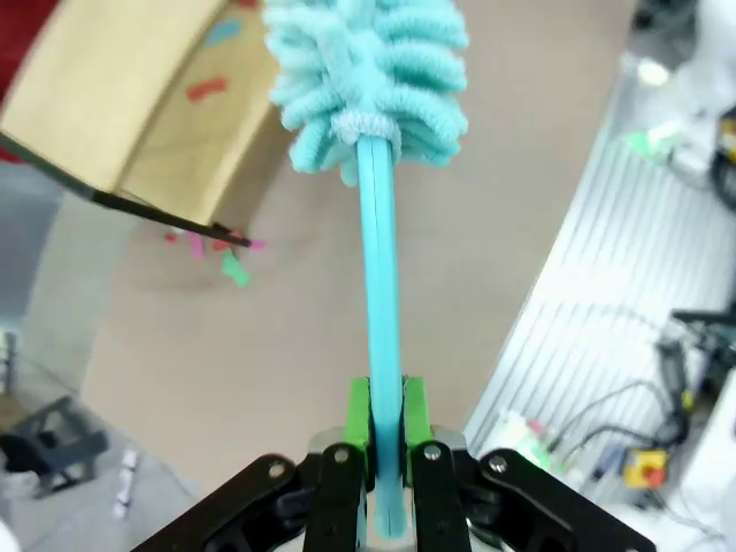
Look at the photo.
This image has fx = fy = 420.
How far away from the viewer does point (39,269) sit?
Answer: It's 159.3 cm away.
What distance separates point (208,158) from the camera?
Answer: 43.4 cm from the camera.
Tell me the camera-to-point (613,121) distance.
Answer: 70.8 cm or so.
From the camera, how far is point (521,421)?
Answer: Looks like 70.5 cm.
